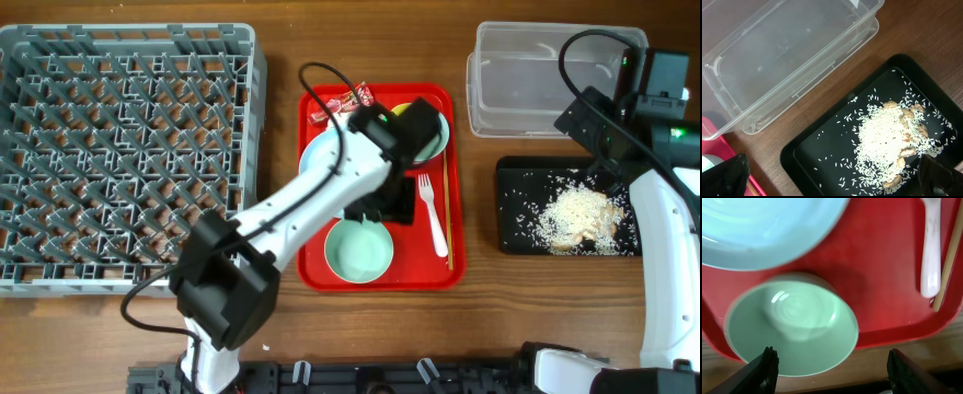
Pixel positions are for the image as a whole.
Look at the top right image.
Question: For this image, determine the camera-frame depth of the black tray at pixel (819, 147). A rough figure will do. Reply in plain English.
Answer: Looking through the camera, the black tray at pixel (819, 147) is about 31 cm away.

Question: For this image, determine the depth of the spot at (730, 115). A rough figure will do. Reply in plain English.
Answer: Looking through the camera, the spot at (730, 115) is about 33 cm away.

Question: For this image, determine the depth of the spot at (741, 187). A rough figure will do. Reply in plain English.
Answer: Looking through the camera, the spot at (741, 187) is about 9 cm away.

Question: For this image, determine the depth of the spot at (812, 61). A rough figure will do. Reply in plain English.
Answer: Looking through the camera, the spot at (812, 61) is about 23 cm away.

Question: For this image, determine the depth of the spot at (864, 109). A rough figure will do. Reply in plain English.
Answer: Looking through the camera, the spot at (864, 109) is about 32 cm away.

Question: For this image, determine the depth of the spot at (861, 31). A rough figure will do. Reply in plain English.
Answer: Looking through the camera, the spot at (861, 31) is about 29 cm away.

